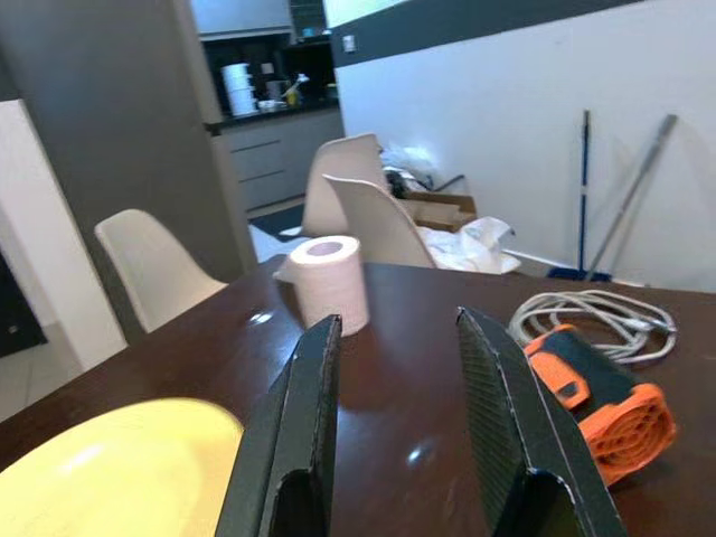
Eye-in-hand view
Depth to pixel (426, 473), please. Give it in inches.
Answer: 13.2
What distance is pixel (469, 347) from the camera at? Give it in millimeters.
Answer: 96
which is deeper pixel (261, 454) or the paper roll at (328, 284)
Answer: paper roll at (328, 284)
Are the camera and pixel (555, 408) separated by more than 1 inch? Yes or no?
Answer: Yes.
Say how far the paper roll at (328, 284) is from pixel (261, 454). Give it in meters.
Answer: 0.440
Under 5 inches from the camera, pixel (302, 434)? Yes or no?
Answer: Yes.
